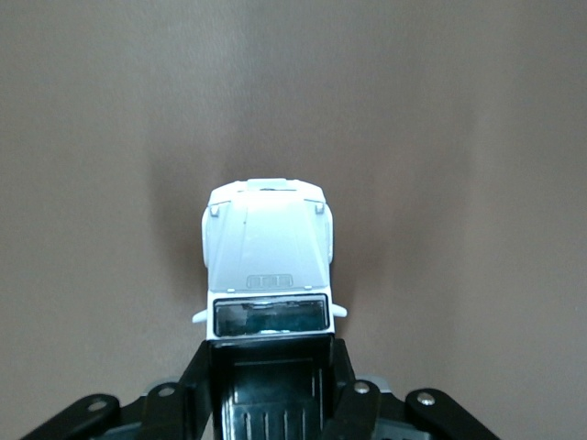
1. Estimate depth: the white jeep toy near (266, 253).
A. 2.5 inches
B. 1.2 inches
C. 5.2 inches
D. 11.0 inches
C.
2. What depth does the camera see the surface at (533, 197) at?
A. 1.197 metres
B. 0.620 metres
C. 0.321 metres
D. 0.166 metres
D.
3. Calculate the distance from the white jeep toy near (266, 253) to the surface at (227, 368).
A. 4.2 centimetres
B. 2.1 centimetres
A.
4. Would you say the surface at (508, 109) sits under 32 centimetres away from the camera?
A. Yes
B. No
A.
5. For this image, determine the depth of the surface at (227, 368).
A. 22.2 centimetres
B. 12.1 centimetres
B.
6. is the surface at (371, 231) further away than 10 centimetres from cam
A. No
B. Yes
B.
